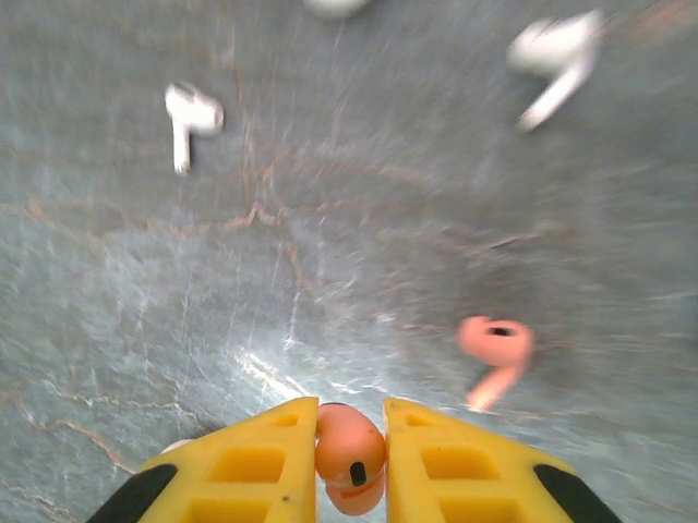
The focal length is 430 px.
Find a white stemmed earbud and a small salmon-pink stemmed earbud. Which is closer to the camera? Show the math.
White stemmed earbud: at (194, 111), depth ≈ 16.8 cm
Small salmon-pink stemmed earbud: at (503, 343), depth ≈ 12.9 cm
Compare the depths: 12.9 < 16.8
Answer: small salmon-pink stemmed earbud
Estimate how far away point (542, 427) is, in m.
0.138
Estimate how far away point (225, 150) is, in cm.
17.6
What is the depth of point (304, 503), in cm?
5.8
